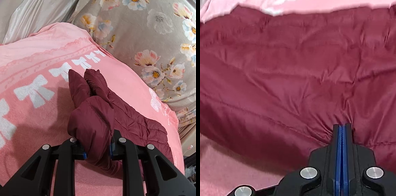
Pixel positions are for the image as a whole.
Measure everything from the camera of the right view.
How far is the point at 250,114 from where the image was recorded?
14.1cm

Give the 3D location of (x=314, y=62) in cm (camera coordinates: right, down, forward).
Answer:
(1.4, -2.9, 17.3)

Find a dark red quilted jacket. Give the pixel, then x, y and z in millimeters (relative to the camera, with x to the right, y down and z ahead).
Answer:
(378, 72), at (58, -18, 145)

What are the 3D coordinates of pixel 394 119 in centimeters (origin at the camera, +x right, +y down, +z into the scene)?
(5.6, 1.3, 11.5)

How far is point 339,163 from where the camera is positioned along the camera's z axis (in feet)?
0.29

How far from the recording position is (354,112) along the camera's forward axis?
0.13 m

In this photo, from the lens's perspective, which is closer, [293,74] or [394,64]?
[394,64]

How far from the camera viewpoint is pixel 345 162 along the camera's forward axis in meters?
0.09

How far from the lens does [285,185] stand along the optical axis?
73mm

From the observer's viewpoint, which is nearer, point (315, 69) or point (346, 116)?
point (346, 116)

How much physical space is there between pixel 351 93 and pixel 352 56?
0.151 ft

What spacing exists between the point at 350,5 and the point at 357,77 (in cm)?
33.8

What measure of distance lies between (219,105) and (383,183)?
119 mm

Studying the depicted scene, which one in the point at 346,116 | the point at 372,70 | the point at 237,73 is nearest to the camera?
the point at 346,116

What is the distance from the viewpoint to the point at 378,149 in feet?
0.36

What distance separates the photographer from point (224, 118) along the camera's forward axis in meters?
0.15

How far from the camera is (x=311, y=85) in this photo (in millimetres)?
154
